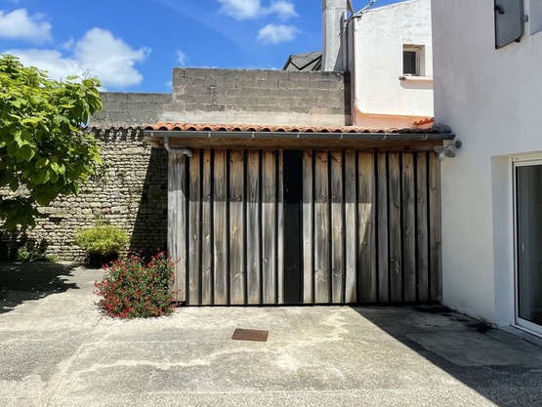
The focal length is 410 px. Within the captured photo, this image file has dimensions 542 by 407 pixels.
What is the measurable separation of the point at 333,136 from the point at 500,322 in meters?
3.15

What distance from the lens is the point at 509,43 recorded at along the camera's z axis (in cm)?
530

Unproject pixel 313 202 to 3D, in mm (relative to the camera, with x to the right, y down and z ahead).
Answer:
(604, -39, 6652)

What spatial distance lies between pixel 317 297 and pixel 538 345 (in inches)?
105

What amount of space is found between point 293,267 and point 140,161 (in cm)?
547

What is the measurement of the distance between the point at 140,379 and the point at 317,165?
162 inches

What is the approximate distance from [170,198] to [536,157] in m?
4.72

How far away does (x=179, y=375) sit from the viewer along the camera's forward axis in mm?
3947

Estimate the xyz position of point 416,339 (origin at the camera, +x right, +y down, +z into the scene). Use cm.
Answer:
(165, 158, 531)

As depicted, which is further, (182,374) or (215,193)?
(215,193)

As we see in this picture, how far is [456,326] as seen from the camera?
587 cm

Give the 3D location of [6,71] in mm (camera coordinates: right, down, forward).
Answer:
(-4234, -2105, 5840)

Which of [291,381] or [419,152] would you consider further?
[419,152]

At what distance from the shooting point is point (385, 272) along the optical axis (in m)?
6.88

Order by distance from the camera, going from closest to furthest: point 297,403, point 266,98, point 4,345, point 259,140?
point 297,403
point 4,345
point 259,140
point 266,98

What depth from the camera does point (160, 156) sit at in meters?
10.1

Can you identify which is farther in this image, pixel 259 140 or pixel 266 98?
pixel 266 98

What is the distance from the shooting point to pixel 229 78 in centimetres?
938

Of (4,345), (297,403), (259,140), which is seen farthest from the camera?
(259,140)

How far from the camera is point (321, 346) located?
4.90 m

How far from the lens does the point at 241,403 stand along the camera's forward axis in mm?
3491

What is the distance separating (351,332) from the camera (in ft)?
17.9

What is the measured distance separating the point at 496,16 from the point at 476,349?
3.98 metres
